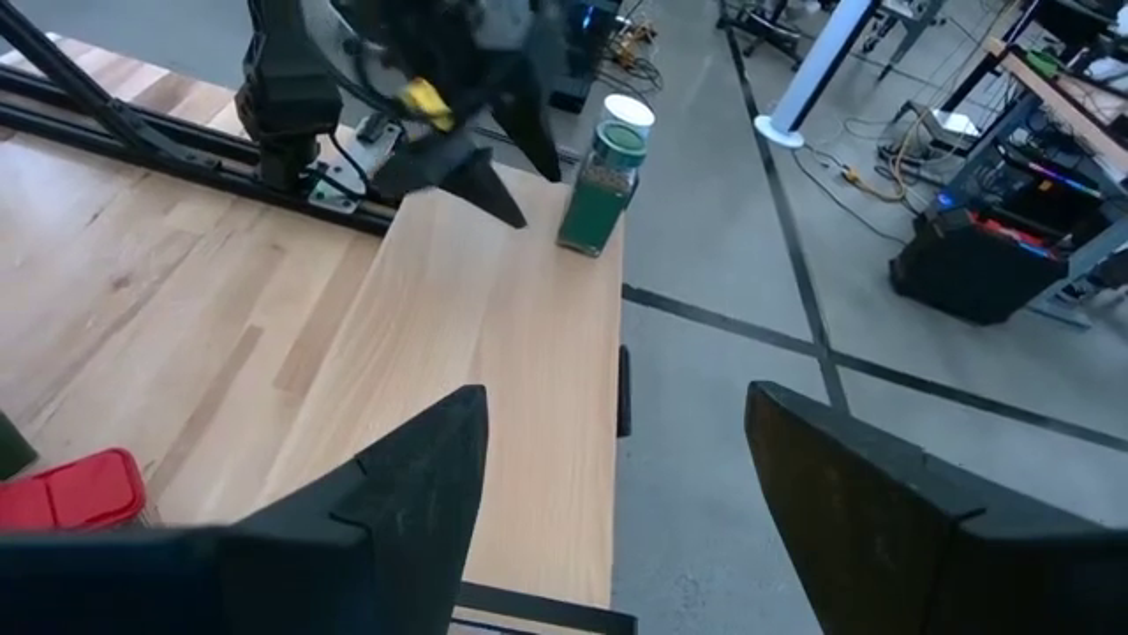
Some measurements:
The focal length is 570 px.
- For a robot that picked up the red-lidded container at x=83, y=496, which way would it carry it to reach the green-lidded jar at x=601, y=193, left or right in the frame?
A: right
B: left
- A
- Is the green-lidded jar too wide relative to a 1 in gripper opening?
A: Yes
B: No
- A
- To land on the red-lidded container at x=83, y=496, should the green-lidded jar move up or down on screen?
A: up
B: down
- B
